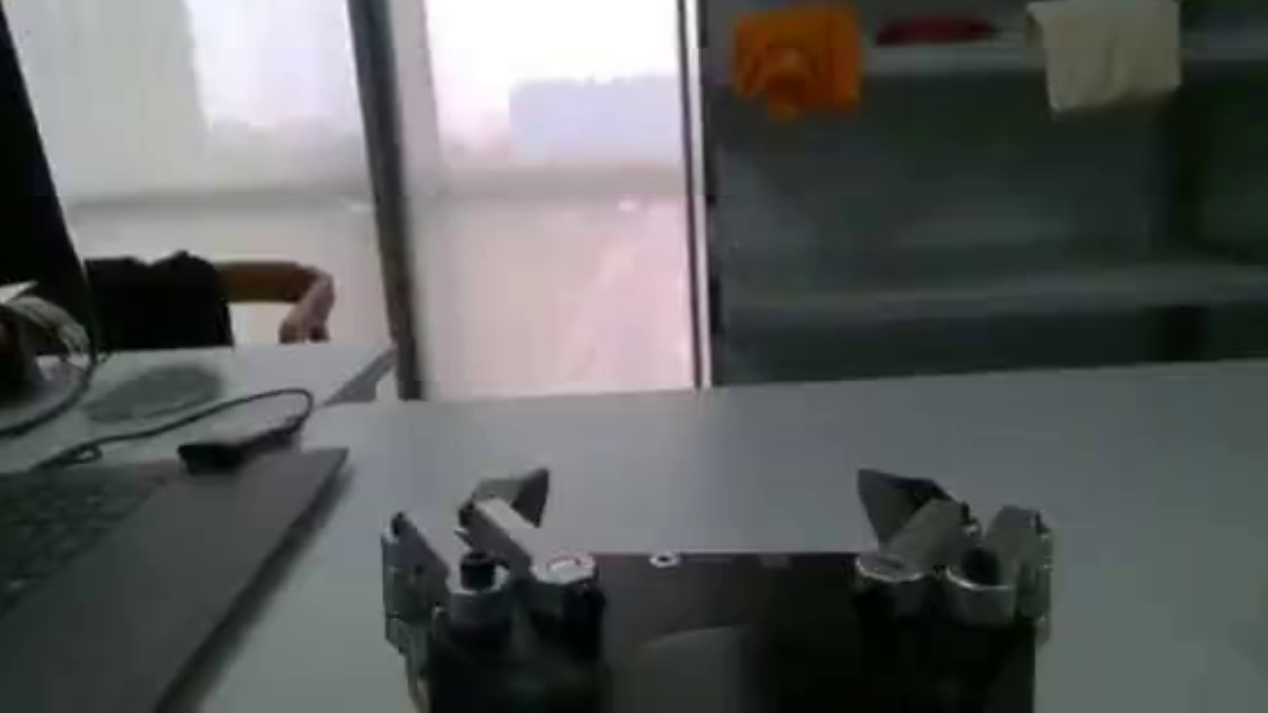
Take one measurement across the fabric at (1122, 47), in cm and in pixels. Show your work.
Real size ≈ 19.2 cm
Edges: (1046, 57), (1178, 41)
Size in the image = √((1178 - 1046)² + (57 - 41)²) = 133 px
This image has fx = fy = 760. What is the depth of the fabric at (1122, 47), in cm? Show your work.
Depth = focal length × real size / size in the image = 760 × 19.2 / 133 = 109.7 cm
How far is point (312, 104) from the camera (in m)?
1.714
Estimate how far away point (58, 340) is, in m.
1.322
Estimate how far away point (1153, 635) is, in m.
0.305
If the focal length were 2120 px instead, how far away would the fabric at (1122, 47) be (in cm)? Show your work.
Depth = focal length × real size / size in the image = 2120 × 19.2 / 133 = 306.0 cm
